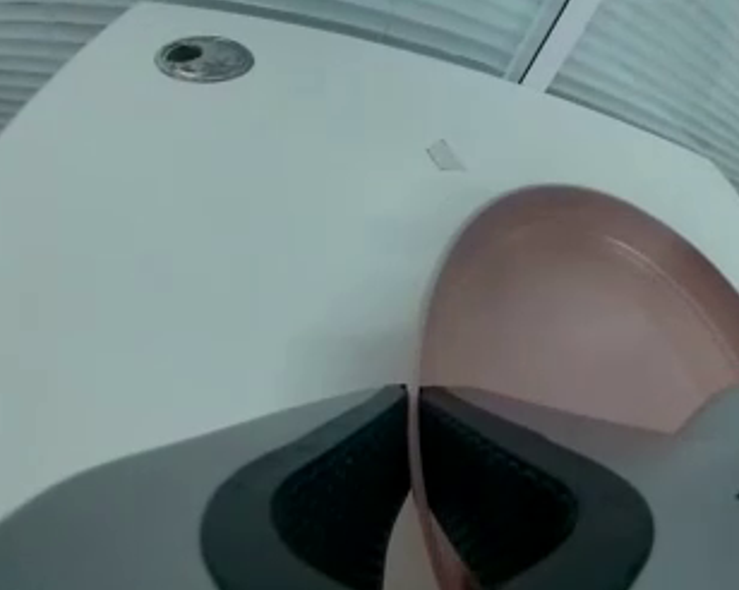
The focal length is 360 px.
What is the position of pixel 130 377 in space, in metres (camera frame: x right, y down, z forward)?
(-0.079, 0.030, 0.113)

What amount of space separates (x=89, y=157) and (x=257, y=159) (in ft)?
0.273

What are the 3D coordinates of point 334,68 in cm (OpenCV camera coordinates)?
(-2.9, -16.4, 23.1)

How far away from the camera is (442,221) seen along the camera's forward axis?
18.3cm

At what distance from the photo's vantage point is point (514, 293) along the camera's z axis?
0.169 m

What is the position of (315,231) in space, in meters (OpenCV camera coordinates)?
(-0.024, -0.028, 0.160)

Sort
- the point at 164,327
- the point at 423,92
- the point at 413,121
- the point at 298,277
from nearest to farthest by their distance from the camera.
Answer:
the point at 164,327 < the point at 298,277 < the point at 413,121 < the point at 423,92

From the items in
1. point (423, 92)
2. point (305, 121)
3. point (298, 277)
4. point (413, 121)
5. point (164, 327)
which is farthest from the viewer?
point (423, 92)

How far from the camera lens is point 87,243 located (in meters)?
0.127

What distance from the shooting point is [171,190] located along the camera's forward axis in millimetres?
150

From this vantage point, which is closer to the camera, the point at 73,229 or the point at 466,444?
the point at 466,444

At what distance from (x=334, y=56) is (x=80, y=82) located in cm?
17.8

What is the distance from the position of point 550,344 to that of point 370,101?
7.38 inches

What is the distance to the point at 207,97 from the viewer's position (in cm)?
18.3

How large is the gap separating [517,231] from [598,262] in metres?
0.063

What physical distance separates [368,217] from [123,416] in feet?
0.421

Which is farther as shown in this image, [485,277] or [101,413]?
[485,277]

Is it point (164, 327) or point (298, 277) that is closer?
point (164, 327)

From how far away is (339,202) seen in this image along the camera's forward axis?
17.2 cm

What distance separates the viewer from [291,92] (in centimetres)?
20.5

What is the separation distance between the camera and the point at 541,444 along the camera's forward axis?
0.263ft

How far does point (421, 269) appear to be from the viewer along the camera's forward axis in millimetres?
165
